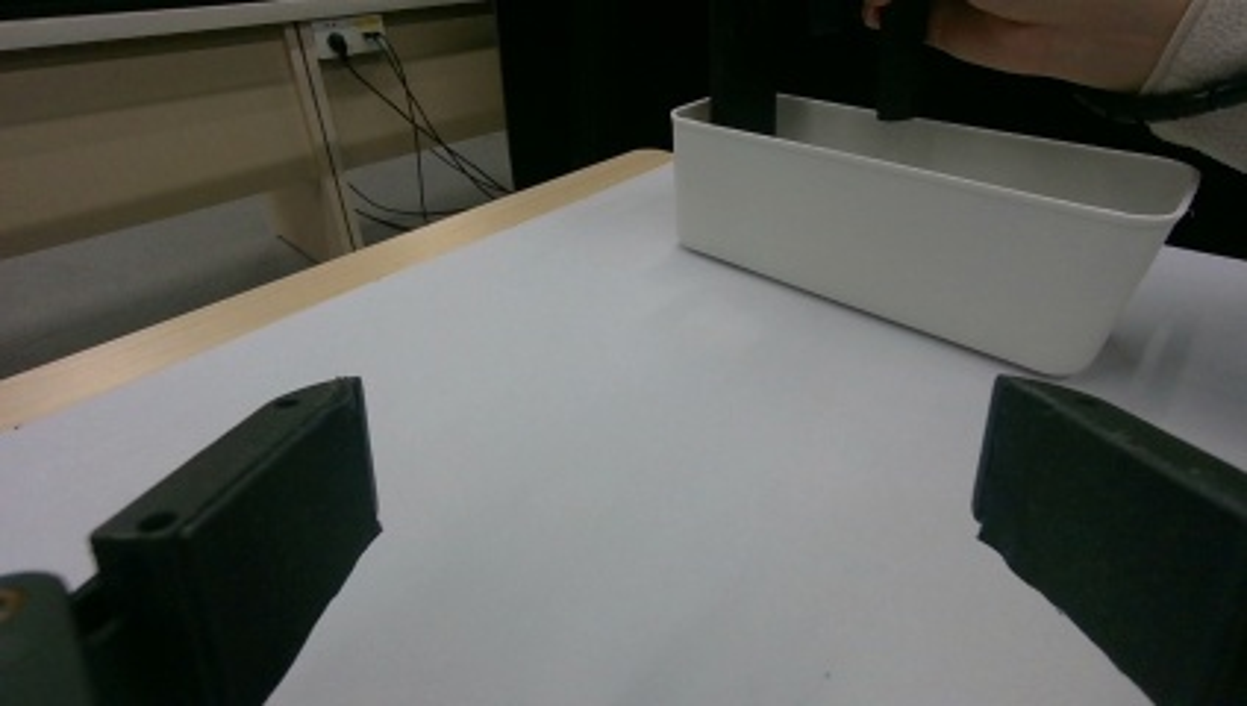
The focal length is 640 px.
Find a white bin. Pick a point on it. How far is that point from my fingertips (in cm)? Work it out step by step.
Where the fingertips would meet: pixel (681, 389), depth ~ 11.2 cm
White bin: pixel (910, 251), depth ~ 34.7 cm
Ahead = object depth - fingertip depth = 34.7 - 11.2 = 23.5 cm
Right of the fingertips ~ 14.7 cm
Down from the fingertips ~ -6.2 cm
Distance = sqrt(ahead**2 + right**2 + down**2) = sqrt(23.5**2 + 14.7**2 + (-6.2)**2) = 28.4 cm
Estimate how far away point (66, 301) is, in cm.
172.1
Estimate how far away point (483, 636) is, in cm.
21.7
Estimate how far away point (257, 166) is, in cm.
148.5
